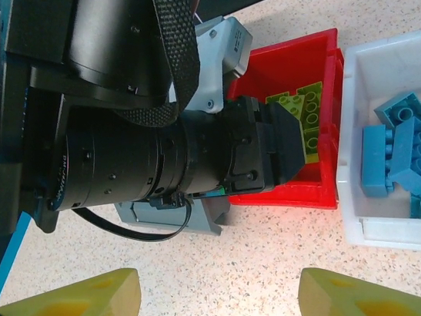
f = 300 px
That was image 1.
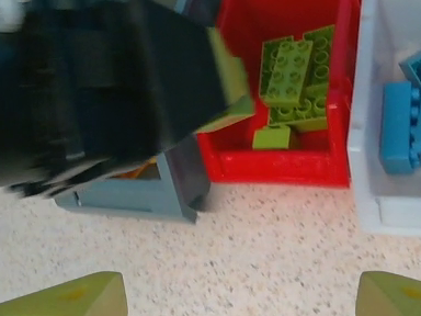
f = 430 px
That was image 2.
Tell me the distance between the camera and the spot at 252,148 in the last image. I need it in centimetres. About 39 cm.
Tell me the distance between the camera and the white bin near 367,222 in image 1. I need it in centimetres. About 24 cm.
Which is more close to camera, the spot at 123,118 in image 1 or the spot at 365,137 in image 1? The spot at 123,118 in image 1.
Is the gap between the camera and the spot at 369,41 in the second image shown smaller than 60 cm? Yes.
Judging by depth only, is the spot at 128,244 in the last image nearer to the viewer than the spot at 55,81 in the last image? No.
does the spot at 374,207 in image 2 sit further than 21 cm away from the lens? Yes.
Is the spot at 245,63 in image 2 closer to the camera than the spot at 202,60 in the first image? No.
